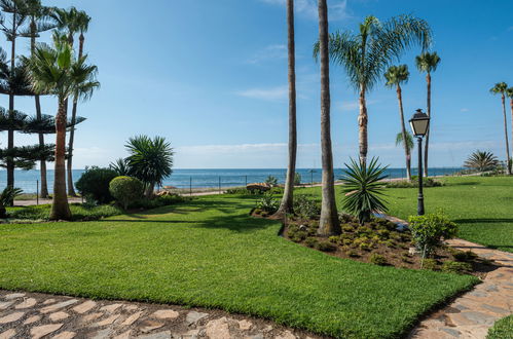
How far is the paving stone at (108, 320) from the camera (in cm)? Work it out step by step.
Edge pixels: (94, 326), (119, 314)
Real size ≈ 31.6 cm
Size in pixels = √((119 - 94)² + (326 - 314)²) = 28 px
Focal length ≈ 280 px
Depth = focal length · real size / size in pixels = 280 · 31.6 / 28 = 316.0 cm
